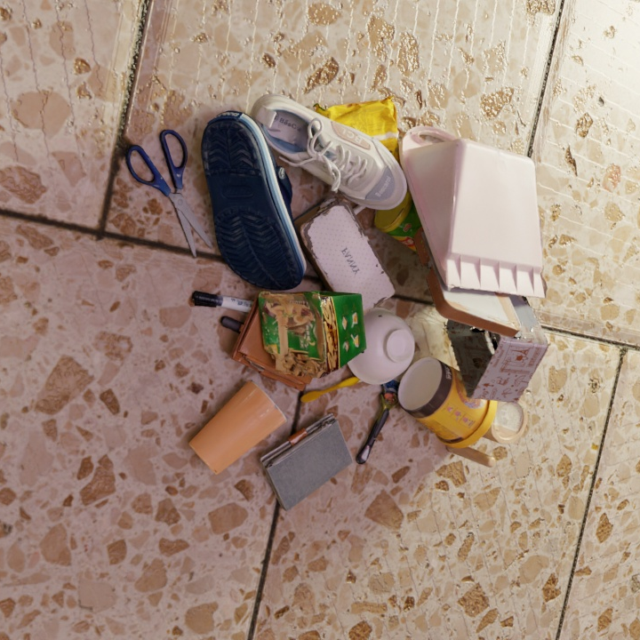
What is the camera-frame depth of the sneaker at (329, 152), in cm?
108.9
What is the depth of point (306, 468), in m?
1.19
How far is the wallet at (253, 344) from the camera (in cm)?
114.2
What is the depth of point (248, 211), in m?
1.03
